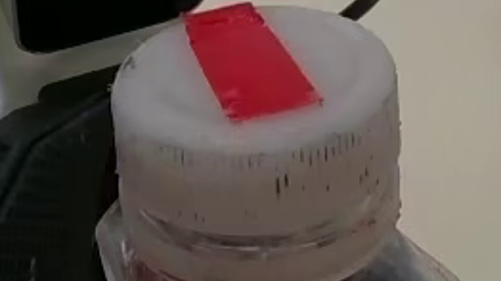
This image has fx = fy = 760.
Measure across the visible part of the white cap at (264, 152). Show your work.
Real span ≈ 3.4 cm
Endpoints: (120, 165), (398, 141)
Span in the image = √((398 - 120)² + (165 - 141)²) = 279 px
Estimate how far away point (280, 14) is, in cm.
10.9
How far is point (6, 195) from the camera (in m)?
0.07
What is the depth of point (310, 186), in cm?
8.5
